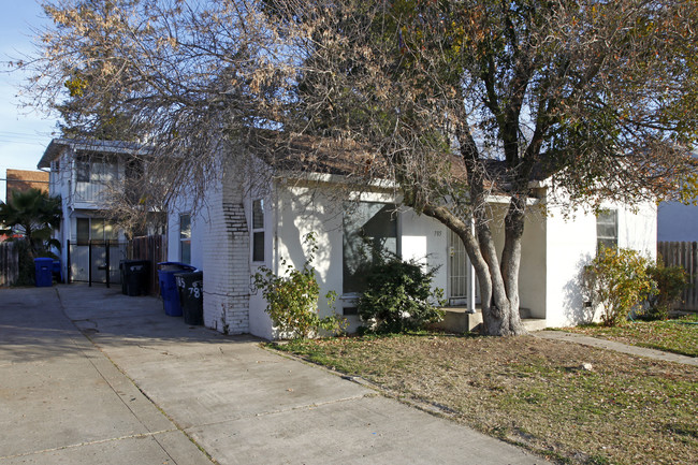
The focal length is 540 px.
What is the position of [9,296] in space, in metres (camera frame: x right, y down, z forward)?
(-9.92, 1.88, 15.64)

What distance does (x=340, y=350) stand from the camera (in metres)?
8.45

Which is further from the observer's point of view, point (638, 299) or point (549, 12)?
point (638, 299)

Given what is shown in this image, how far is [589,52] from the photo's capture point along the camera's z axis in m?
7.99

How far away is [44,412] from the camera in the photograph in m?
5.50

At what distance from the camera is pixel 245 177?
949cm

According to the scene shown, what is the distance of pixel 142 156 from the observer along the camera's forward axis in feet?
29.2

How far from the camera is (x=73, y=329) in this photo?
10266 millimetres

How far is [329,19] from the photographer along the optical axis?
8.40m

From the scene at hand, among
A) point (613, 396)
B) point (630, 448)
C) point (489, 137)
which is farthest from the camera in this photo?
point (489, 137)

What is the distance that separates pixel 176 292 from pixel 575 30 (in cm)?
927

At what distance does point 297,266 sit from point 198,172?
2.50 meters

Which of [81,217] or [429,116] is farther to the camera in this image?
[81,217]

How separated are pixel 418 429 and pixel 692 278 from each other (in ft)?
39.6

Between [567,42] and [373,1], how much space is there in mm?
3146

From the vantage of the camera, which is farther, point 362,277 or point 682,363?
point 362,277

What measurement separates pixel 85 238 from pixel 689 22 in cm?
2309

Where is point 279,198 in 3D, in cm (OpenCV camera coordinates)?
(-120, -59, 927)

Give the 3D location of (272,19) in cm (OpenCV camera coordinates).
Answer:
(-116, -321, 809)

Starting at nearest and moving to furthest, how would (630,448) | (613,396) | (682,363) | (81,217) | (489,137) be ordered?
1. (630,448)
2. (613,396)
3. (682,363)
4. (489,137)
5. (81,217)

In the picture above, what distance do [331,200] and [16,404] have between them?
5430mm

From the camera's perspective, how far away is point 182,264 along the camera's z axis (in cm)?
1283

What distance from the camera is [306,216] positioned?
31.4 ft
